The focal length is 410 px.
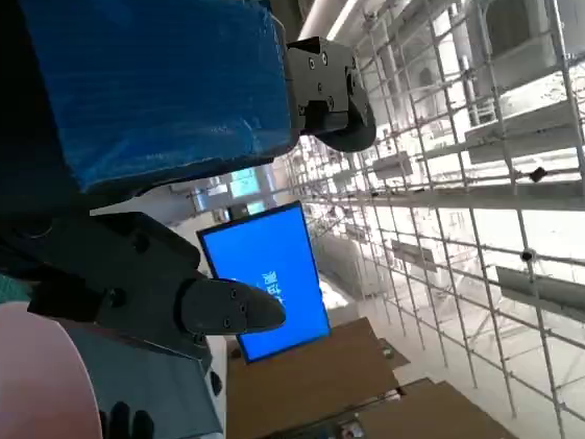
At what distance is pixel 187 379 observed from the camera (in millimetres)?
1090

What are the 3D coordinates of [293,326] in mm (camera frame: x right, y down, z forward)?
(5, 429, 1622)

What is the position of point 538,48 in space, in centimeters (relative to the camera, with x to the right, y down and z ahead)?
(167.8, -116.6, 275.9)

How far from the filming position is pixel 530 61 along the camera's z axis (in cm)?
284.4

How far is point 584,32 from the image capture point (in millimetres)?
2469

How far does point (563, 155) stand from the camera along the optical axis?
278.4 cm

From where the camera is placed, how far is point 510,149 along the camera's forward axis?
10.450ft

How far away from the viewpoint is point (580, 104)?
2.60 meters

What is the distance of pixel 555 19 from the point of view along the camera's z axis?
2.58m

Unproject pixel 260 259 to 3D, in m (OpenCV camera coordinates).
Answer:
(-0.119, 0.147, 1.511)

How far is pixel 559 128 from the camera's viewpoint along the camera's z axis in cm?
271.5

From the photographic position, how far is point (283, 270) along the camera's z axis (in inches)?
61.23

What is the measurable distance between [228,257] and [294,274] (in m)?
0.27
